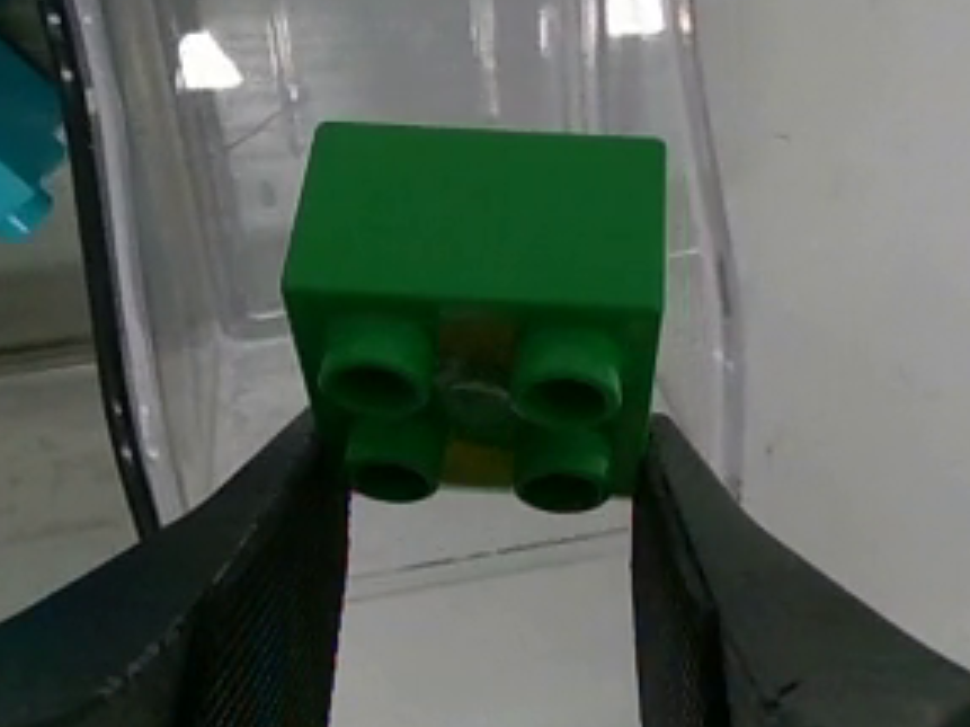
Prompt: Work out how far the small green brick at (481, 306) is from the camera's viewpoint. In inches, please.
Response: 4.2 in.

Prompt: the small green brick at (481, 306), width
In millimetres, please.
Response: 31 mm.

